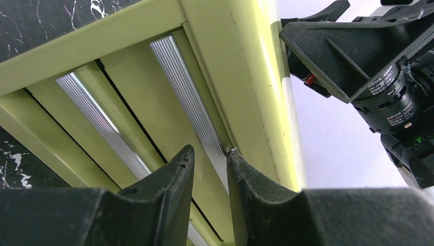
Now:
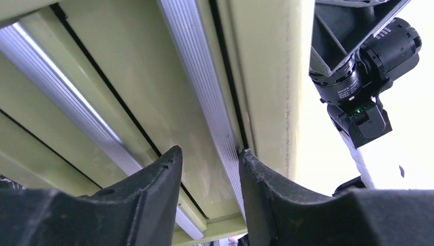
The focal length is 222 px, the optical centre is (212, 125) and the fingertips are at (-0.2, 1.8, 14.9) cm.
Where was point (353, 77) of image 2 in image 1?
[405, 101]
